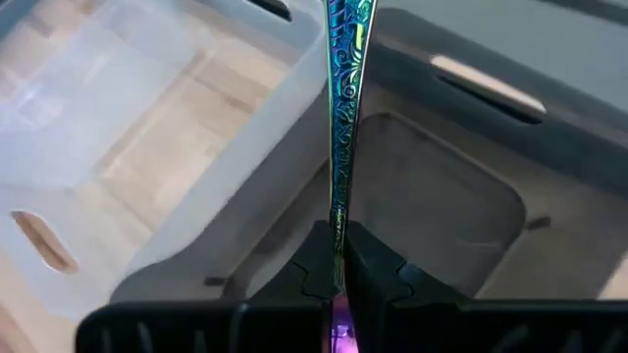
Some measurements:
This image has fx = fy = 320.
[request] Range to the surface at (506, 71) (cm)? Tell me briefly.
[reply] Along the camera's viewing axis, the surface at (506, 71) is 14.0 cm out.
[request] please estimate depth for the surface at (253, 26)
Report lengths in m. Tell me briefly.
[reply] The estimated depth of the surface at (253, 26) from the camera is 0.263 m.
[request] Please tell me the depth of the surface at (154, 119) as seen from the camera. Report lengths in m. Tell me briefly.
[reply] Looking through the camera, the surface at (154, 119) is about 0.263 m away.
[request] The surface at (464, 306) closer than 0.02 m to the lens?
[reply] no
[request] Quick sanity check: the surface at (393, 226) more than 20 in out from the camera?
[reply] no
